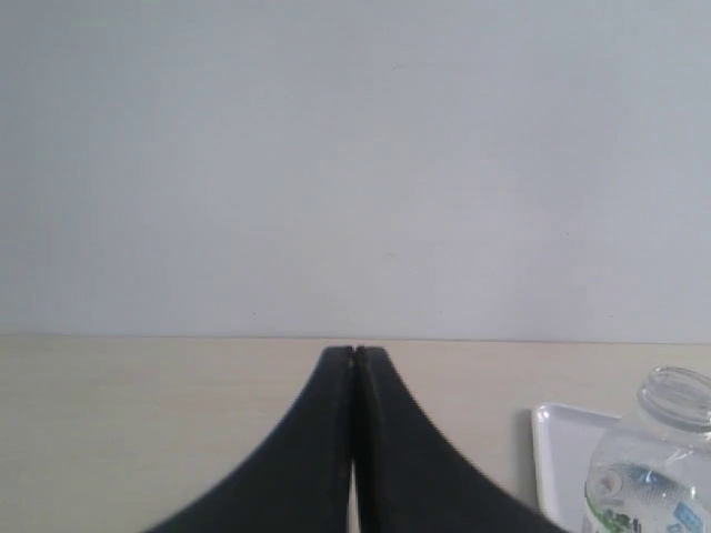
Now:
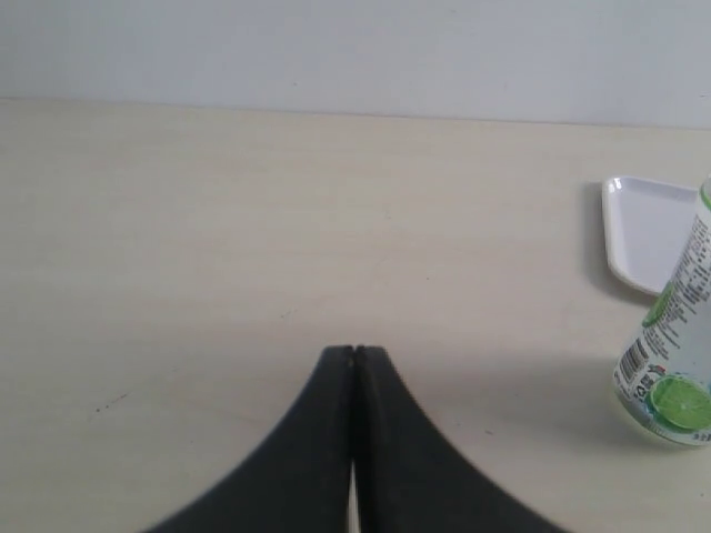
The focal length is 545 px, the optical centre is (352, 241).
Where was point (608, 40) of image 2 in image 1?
[524, 275]
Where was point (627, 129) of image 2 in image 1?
[552, 345]
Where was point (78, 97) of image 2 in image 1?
[52, 331]
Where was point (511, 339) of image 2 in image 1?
out of view
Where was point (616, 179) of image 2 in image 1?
[543, 407]
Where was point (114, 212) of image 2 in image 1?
[79, 469]
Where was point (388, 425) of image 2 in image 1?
on the gripper
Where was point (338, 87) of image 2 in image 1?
[295, 315]
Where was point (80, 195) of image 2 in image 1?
[47, 450]
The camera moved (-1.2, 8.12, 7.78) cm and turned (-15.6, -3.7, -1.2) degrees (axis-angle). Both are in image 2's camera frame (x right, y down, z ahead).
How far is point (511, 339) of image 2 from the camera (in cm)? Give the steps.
In image 1: out of view, so can't triangulate
Depth ~ 37.3 cm
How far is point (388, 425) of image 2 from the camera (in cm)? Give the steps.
In image 1: it moves with the camera, so can't triangulate
Depth ~ 8.3 cm
